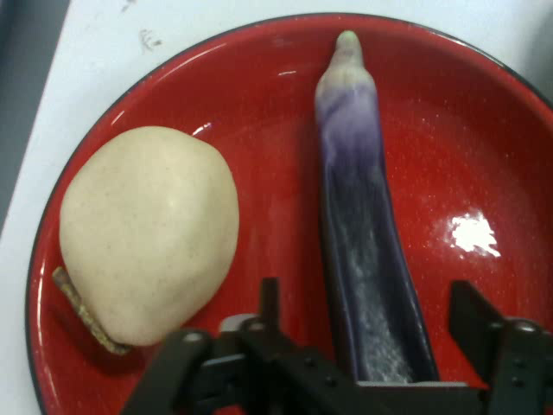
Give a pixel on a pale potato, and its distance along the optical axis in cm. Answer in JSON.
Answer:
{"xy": [148, 232], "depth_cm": 19.1}

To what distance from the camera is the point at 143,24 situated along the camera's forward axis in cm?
30.6

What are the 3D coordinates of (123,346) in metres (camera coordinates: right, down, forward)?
(-0.063, 0.058, 0.218)

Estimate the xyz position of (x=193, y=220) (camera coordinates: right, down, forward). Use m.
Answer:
(-0.031, 0.005, 0.197)

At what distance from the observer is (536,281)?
0.22m

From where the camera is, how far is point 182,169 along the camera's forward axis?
19.9cm

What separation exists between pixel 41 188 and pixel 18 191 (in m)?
0.01

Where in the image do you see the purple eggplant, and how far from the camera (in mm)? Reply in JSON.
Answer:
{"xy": [368, 252], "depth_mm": 208}

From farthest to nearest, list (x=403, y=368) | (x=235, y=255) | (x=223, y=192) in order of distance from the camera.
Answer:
1. (x=235, y=255)
2. (x=223, y=192)
3. (x=403, y=368)

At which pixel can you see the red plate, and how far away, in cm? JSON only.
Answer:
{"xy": [485, 130], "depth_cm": 23.7}

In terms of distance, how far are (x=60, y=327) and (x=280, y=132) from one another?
0.450ft

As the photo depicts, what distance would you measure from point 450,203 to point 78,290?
16.5 centimetres

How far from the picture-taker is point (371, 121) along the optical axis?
0.768 ft

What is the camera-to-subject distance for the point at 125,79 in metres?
0.29

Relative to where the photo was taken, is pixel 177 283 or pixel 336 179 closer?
pixel 177 283

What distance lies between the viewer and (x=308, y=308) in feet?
0.78

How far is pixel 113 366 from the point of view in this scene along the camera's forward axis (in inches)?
9.29

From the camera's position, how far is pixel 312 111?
0.878ft

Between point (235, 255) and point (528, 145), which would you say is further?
point (235, 255)

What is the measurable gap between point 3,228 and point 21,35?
0.12 m
